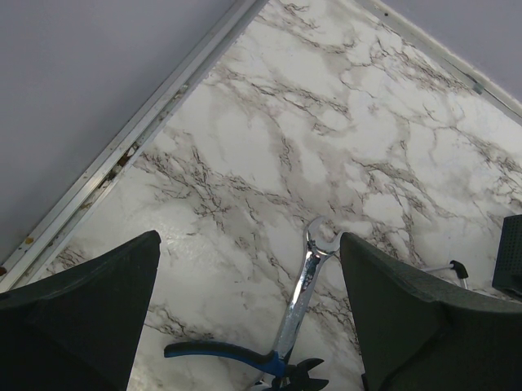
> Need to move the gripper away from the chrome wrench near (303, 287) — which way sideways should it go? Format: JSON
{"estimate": "left"}
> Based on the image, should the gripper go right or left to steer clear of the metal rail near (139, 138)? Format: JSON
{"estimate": "right"}
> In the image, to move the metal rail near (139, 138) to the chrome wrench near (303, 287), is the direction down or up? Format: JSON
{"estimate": "down"}
